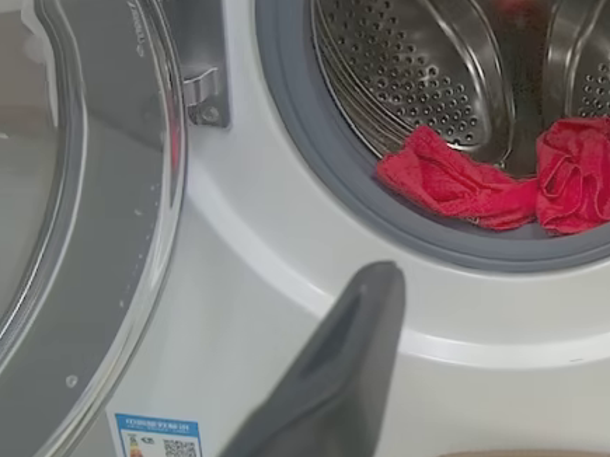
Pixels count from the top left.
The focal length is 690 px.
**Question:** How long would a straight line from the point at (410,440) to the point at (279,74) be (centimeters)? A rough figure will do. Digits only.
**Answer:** 32

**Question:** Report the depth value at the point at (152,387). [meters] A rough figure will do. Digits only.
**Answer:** 0.62

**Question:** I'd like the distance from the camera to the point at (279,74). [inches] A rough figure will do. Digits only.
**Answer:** 19

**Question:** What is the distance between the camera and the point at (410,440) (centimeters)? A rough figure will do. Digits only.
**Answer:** 58

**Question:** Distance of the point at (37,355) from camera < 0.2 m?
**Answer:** no

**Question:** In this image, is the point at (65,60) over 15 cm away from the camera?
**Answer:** yes

